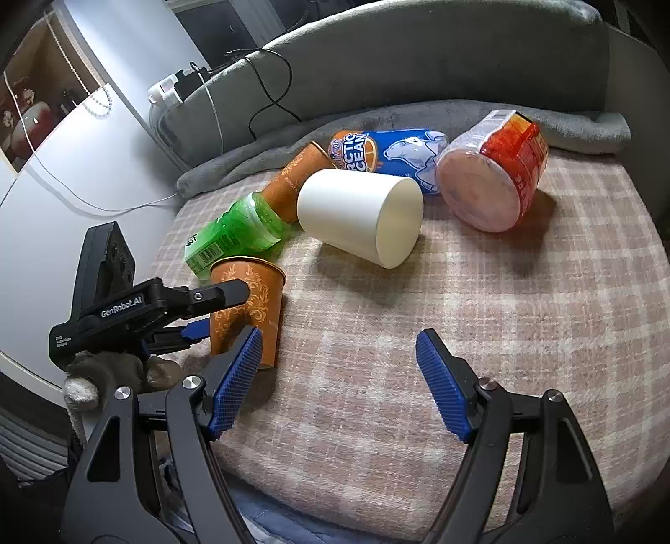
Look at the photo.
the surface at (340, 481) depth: 0.134 meters
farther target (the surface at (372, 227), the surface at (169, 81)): the surface at (169, 81)
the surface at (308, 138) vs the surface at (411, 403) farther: the surface at (308, 138)
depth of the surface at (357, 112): 0.325 meters
